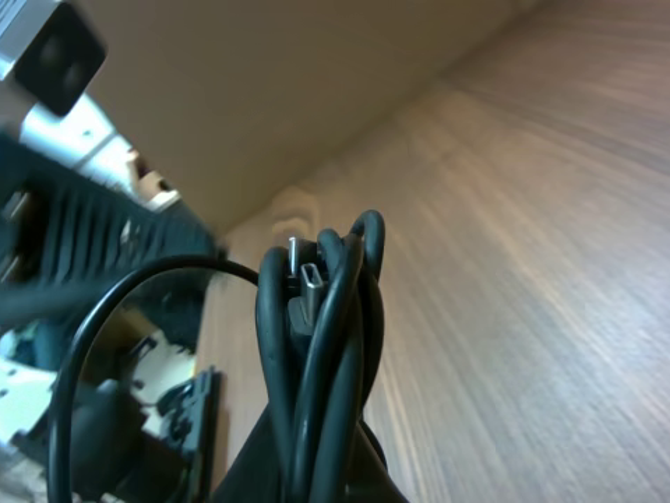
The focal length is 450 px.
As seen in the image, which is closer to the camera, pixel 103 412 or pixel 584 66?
pixel 103 412

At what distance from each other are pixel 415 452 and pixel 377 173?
426 mm

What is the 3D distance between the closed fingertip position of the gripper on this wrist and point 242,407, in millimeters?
433

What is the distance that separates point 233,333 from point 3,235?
489mm

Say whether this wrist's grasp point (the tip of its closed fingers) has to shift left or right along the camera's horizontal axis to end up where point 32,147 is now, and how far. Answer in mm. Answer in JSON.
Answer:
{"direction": "left", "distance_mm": 92}

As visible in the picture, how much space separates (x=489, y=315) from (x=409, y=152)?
13.29 inches

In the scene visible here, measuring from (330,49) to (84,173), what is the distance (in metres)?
0.67

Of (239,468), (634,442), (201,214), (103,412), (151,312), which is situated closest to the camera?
(239,468)

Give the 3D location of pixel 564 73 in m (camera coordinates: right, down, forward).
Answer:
(0.277, -0.215, 0.557)

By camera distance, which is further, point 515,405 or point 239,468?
point 515,405

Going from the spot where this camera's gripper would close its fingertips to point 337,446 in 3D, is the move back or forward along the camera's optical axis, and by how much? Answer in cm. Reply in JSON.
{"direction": "back", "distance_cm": 2.6}

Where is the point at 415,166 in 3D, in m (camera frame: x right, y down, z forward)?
(0.108, -0.114, 0.620)

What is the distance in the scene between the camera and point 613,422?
0.28 m

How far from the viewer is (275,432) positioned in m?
0.07

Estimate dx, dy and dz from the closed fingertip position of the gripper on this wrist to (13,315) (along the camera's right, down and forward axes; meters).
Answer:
(-0.096, -0.015, 0.041)

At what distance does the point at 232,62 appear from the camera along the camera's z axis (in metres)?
0.73

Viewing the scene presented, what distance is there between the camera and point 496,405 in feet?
1.06

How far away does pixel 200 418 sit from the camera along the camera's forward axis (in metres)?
0.48

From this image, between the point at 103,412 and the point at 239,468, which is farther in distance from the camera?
the point at 103,412

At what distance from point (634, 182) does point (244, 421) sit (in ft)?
1.40

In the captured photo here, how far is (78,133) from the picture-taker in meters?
2.12

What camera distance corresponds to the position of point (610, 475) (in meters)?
0.26

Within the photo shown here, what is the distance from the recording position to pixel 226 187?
0.85 m

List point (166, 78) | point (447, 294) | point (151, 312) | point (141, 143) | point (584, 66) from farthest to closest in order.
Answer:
point (151, 312), point (141, 143), point (166, 78), point (584, 66), point (447, 294)

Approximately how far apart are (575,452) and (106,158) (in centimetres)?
230.1

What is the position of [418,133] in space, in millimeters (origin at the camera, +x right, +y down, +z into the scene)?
(123, -176, 682)

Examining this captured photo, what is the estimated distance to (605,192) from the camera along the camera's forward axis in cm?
39.7
